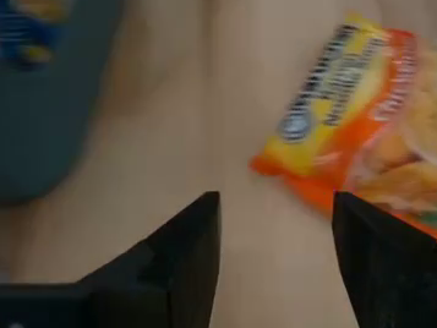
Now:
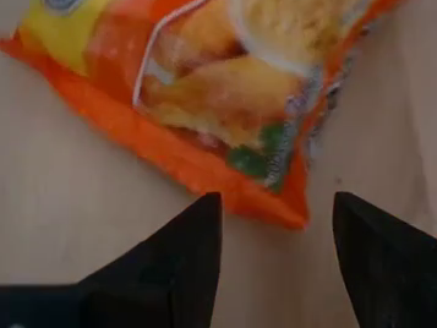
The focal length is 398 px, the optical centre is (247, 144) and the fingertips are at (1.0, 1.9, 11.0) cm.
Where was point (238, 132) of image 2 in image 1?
[422, 203]
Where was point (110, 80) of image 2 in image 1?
[332, 180]
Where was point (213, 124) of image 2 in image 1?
[405, 199]
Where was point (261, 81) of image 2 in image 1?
[432, 173]
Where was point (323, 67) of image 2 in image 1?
out of view
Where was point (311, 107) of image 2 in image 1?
out of view
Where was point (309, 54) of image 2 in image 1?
out of view
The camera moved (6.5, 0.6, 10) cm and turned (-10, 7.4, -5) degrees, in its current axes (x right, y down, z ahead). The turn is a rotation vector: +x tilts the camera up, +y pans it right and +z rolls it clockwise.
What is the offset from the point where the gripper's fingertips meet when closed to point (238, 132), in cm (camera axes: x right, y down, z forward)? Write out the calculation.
Same point in image 1: (422, 203)
Lens distortion: small
Without the rotation = (422, 203) rotated by (10, -7.4, 5) degrees = (359, 144)
Disparity in x = 359 - 238 = 121 px
Pixels from centre = 359 - 247 = 112 px
Depth = (focal length * move right - pixels from centre * move ahead) / disparity = (398 * 6.5 - 112 * 10) / 121 = (2587 - 1120) / 121 = 1467 / 121 = 12.1 cm
Right of the camera = (x - centre x) * depth / focal length = (238 - 247) * 12.1 / 398 = -0.3 cm
Down from the camera = (y - centre y) * depth / focal length = (132 - 144) * 12.1 / 398 = -0.4 cm
Offset = (right, down, depth) - fingertips = (-0.3, -0.4, 12.1) - (1.0, 1.9, 11.0) = (-1.3, -2.3, 1.1) cm
Would closing now pinch that exact spot? no
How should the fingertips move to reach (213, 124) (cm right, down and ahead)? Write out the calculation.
Same point in image 1: (405, 199)
Lens distortion: small
Without the rotation = (405, 199) rotated by (10, -7.4, 5) degrees = (345, 139)
Disparity in x = 345 - 213 = 132 px
Pixels from centre = 345 - 247 = 98 px
Depth = (focal length * move right - pixels from centre * move ahead) / disparity = (398 * 6.5 - 98 * 10) / 132 = (2587 - 980) / 132 = 1607 / 132 = 12.2 cm
Right of the camera = (x - centre x) * depth / focal length = (213 - 247) * 12.2 / 398 = -1.0 cm
Down from the camera = (y - centre y) * depth / focal length = (124 - 144) * 12.2 / 398 = -0.6 cm
Offset = (right, down, depth) - fingertips = (-1.0, -0.6, 12.2) - (1.0, 1.9, 11.0) = (-2.0, -2.5, 1.2) cm
Would closing now pinch that exact spot? no
